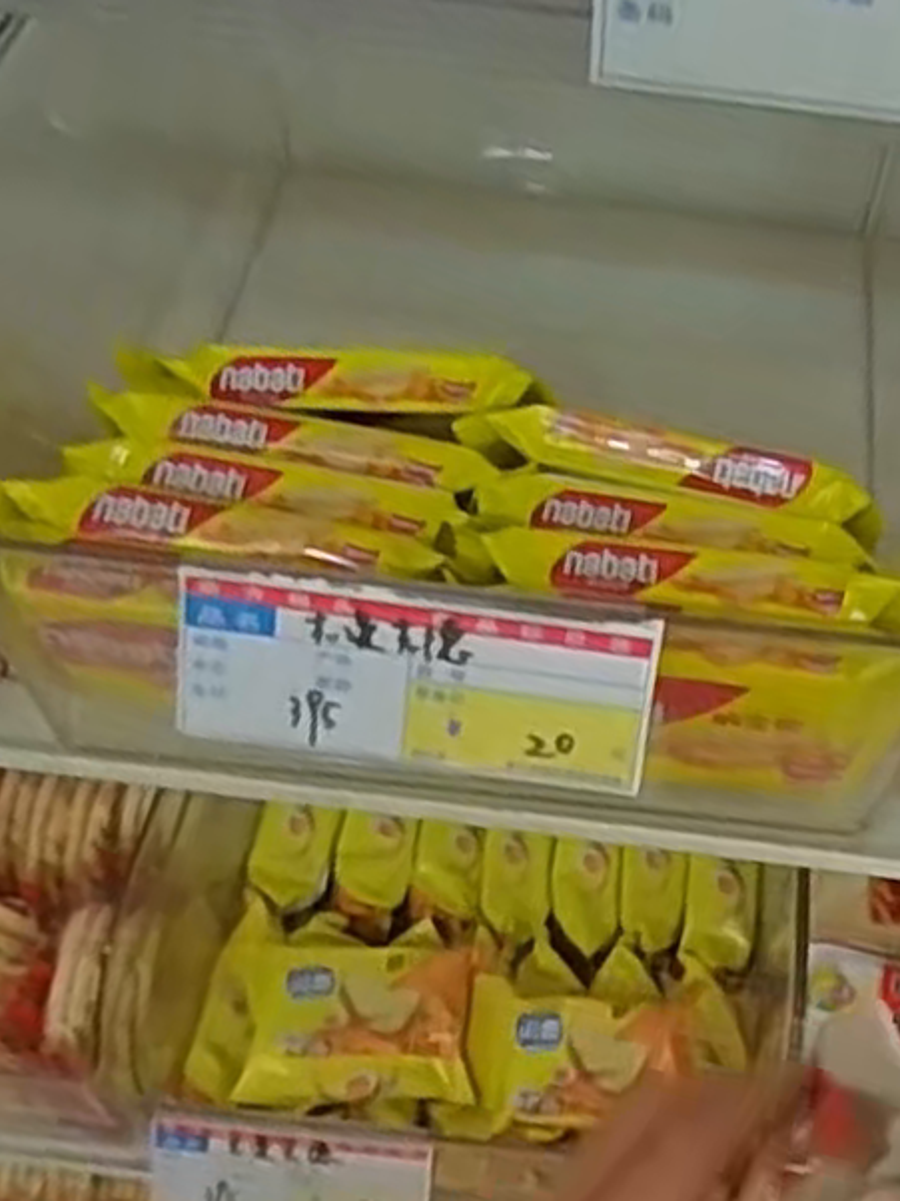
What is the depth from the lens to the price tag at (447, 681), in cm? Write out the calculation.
Edge pixels: (176, 650), (652, 709)
Actual span across the view ≈ 10.6 cm
Span in pixels = sqrt((652 - 176)^2 + (709 - 650)^2) = 480 px
Focal length ≈ 1420 px
Distance = focal length * actual span / span in pixels = 1420 * 10.6 / 480 = 31.4 cm
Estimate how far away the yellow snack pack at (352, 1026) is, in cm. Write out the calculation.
Edge pixels: (228, 1096), (474, 1096)
Actual span across the view ≈ 9.9 cm
Span in pixels = 474 - 228 = 246 px
Distance = focal length * actual span / span in pixels = 1420 * 9.9 / 246 = 57.1 cm
